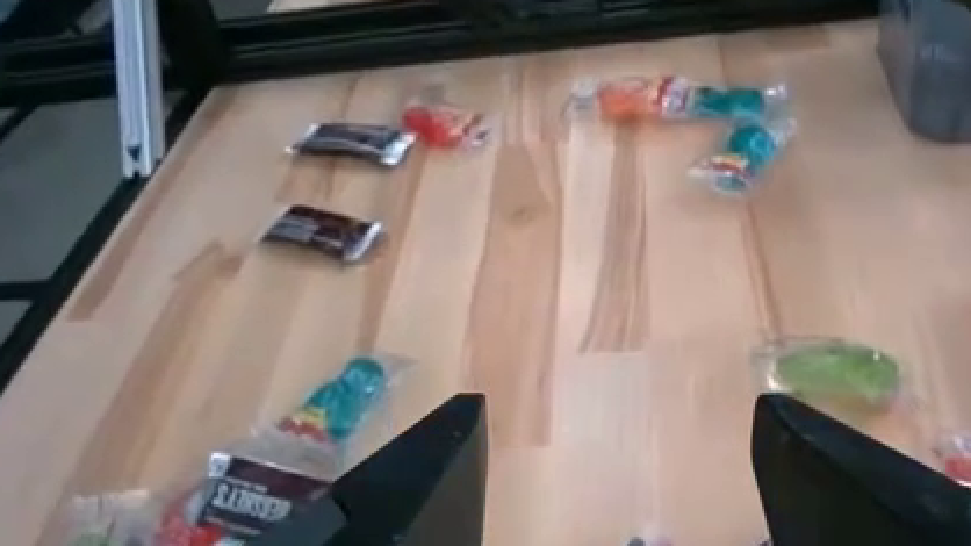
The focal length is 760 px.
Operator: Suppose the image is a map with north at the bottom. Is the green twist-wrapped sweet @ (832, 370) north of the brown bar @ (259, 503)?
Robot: no
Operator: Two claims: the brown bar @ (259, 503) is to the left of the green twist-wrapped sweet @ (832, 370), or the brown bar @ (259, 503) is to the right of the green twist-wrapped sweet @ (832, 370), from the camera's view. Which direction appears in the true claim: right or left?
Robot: left
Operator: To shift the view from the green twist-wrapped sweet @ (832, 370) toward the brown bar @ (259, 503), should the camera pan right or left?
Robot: left
